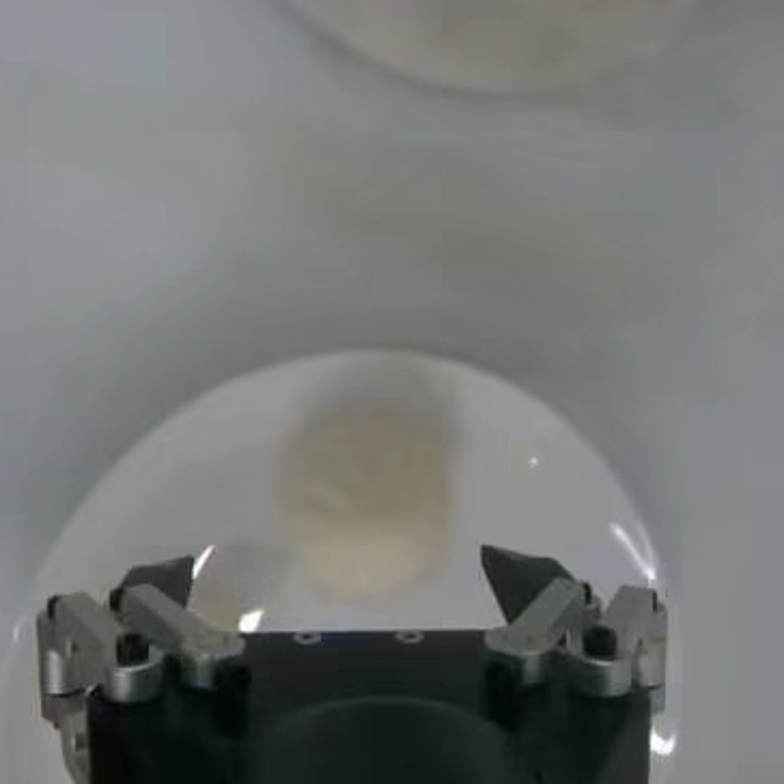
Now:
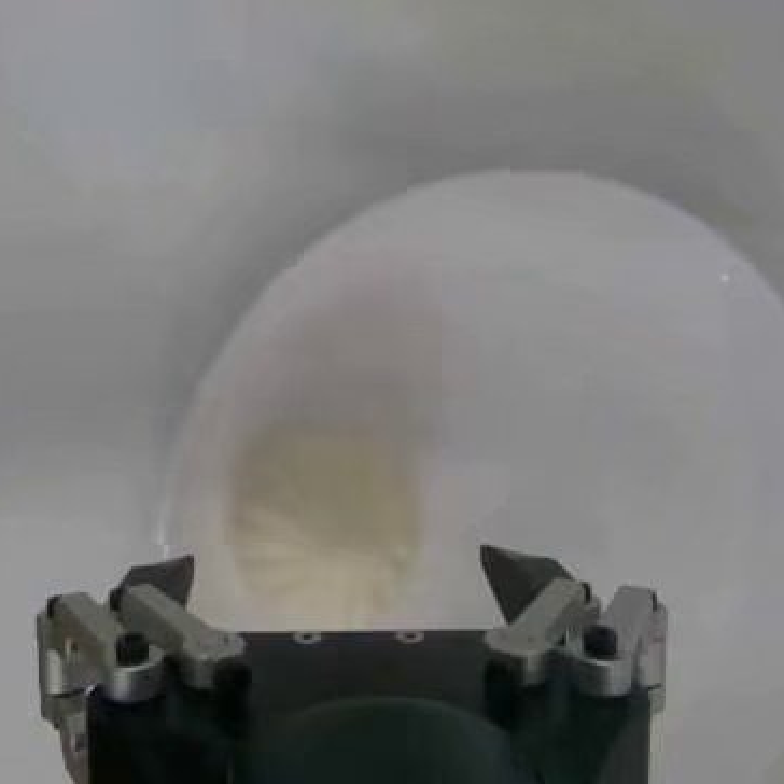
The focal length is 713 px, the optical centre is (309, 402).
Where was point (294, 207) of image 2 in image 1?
[145, 382]
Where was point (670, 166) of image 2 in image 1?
[507, 342]
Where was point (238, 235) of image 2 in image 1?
[89, 409]
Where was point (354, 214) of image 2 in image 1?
[204, 388]
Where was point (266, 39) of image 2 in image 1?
[123, 226]
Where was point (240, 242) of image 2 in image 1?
[91, 415]
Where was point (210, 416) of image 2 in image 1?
[51, 589]
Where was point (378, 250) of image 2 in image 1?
[223, 426]
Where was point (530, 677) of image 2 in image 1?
on the gripper
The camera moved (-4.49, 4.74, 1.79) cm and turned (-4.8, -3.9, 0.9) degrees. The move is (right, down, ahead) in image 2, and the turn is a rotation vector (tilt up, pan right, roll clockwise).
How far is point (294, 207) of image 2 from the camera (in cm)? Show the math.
Same point in image 1: (145, 382)
Lens distortion: small
With the camera's turn undone = (145, 382) rotated by (4.8, 3.9, -0.9) degrees = (194, 325)
Disparity in y = 325 - 207 = 118 px
Pixels from centre = 325 - 402 = -77 px
Depth = (focal length × move down - pixels from centre × move ahead) / disparity = (713 × 4.74 - (-77) × 1.79) / 118 = (3379.62 - (-137.83)) / 118 = 3517.45 / 118 = 29.8 cm
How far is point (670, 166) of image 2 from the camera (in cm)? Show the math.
Same point in image 1: (507, 342)
Lens distortion: small
With the camera's turn undone = (507, 342) rotated by (4.8, 3.9, -0.9) degrees = (561, 276)
Disparity in y = 276 - 166 = 110 px
Pixels from centre = 276 - 402 = -126 px
Depth = (focal length × move down - pixels from centre × move ahead) / disparity = (713 × 4.74 - (-126) × 1.79) / 110 = (3379.62 - (-225.54)) / 110 = 3605.16 / 110 = 32.8 cm
